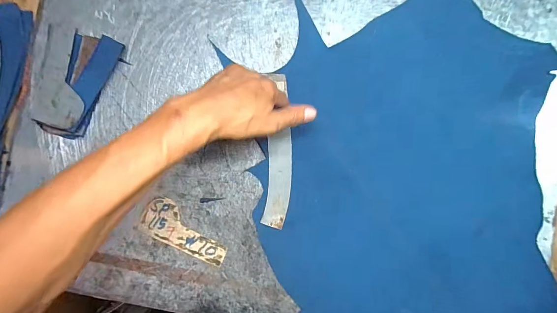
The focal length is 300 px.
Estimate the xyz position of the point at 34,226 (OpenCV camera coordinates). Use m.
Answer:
(-0.167, 0.048, 0.209)

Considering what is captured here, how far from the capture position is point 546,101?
42.8 centimetres

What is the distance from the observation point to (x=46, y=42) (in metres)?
0.41

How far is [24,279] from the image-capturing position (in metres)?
0.21

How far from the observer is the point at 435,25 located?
43.2cm

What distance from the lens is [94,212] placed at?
0.23 metres

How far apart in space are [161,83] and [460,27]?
1.403 ft

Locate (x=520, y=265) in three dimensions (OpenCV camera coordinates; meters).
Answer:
(0.321, 0.145, 0.405)

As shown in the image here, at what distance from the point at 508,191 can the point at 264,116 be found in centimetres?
35.4

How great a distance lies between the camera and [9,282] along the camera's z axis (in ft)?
0.66

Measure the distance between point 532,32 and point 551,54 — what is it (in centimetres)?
4.1

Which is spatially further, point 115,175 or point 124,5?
point 124,5

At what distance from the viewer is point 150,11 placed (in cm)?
42.6

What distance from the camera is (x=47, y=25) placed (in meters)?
0.41

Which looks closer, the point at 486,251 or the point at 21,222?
the point at 21,222

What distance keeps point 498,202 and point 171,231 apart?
1.477 feet

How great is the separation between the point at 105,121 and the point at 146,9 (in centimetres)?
16.8

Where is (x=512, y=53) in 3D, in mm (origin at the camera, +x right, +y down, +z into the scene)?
(327, -143, 426)

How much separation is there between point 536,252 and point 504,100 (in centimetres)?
21.0

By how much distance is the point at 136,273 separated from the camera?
1.392 feet

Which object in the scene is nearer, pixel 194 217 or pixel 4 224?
pixel 4 224
